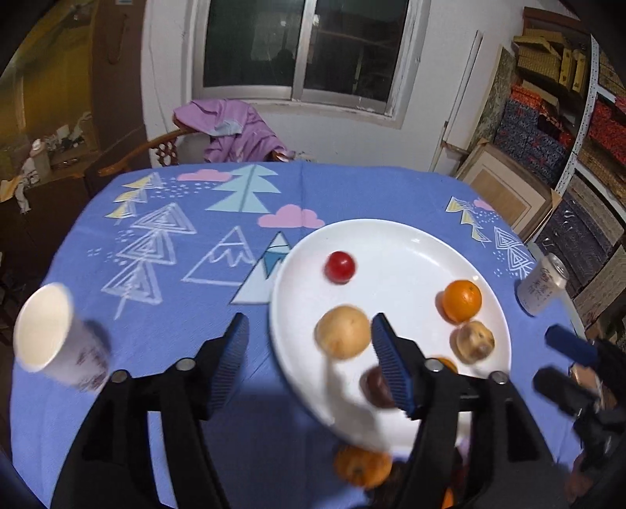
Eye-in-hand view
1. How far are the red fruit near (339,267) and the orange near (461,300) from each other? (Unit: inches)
5.2 in
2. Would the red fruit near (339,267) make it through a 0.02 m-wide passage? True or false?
false
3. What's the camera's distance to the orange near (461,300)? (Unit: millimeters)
208 mm
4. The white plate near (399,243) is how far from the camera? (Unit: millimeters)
286 mm
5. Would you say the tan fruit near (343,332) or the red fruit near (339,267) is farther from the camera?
the red fruit
